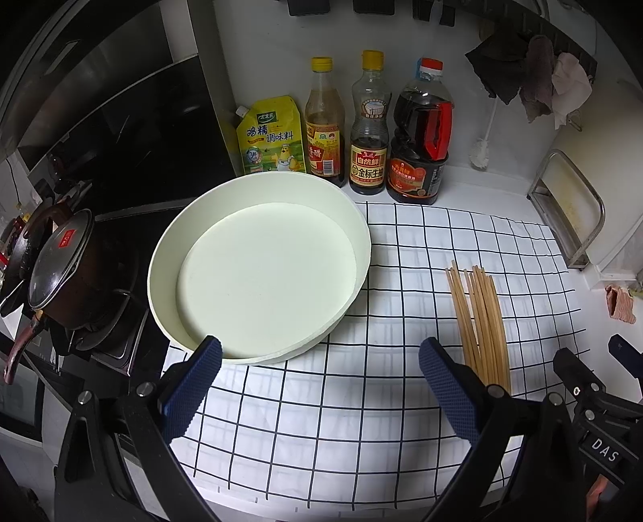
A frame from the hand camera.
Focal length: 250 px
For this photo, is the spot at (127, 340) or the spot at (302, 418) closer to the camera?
Between the spot at (302, 418) and the spot at (127, 340), the nearer to the camera turns out to be the spot at (302, 418).
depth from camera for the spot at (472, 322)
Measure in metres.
The spot at (472, 322) appears at a camera distance of 0.286 meters.
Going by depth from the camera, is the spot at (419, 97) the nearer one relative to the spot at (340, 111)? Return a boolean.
true
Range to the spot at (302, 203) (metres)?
Measured from the camera, the spot at (302, 203) is 0.385 meters away.
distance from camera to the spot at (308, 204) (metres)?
The photo places the spot at (308, 204) at a depth of 0.382 meters.
